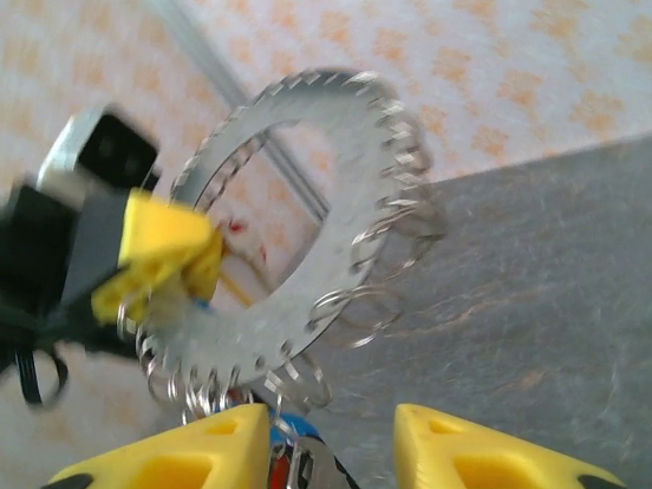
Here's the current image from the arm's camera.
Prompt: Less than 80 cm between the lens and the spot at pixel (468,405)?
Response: yep

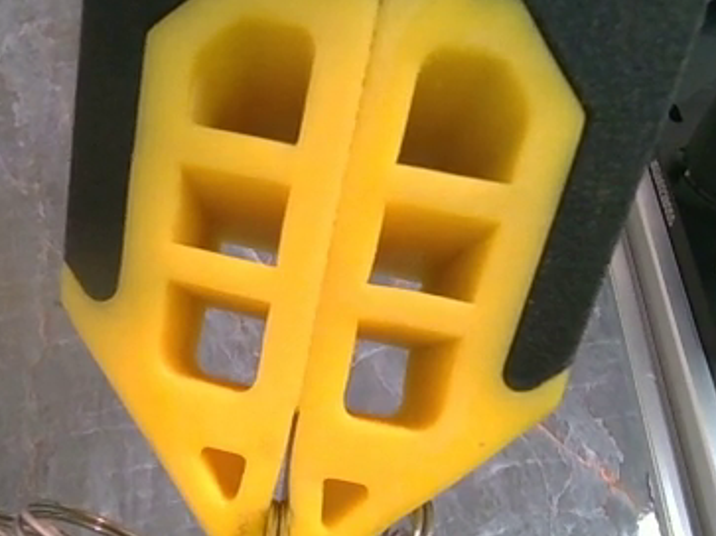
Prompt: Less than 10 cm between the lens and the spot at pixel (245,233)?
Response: yep

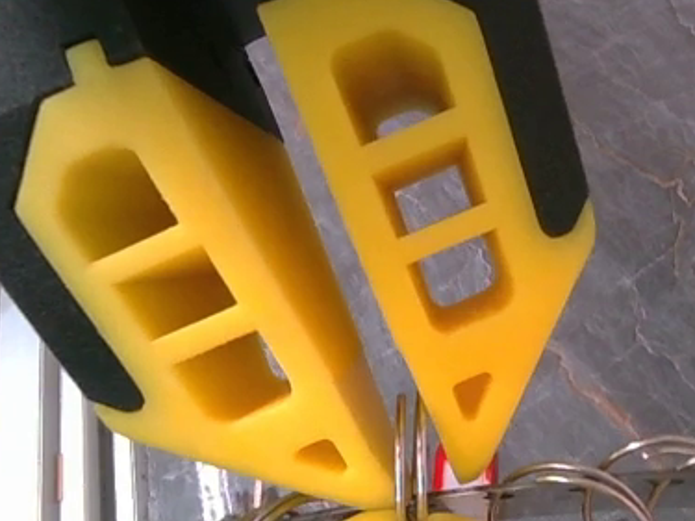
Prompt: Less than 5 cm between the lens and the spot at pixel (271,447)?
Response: nope

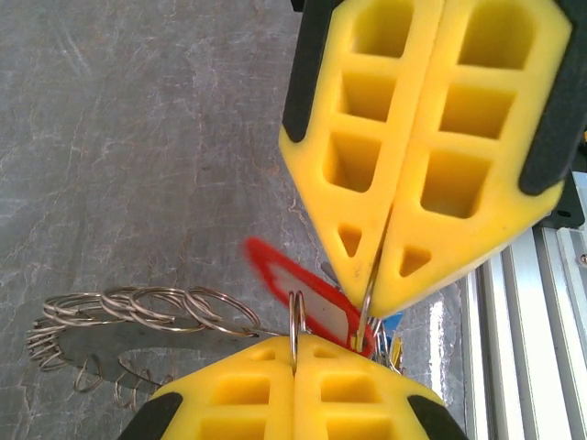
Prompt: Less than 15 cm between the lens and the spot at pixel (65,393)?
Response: nope

